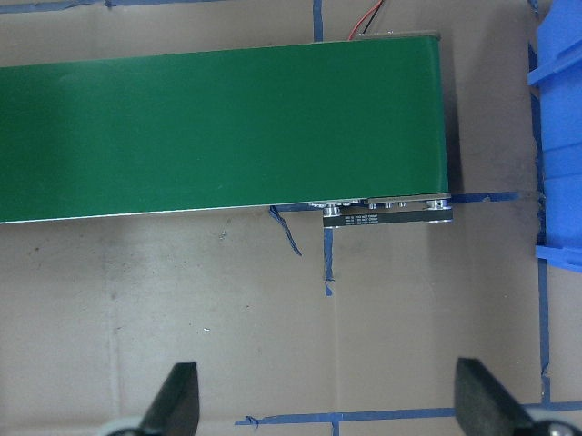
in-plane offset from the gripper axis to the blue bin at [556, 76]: 25.5 cm to the right; 17.1 cm up.
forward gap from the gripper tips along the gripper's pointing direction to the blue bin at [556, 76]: 28.8 cm.
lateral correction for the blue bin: Right.
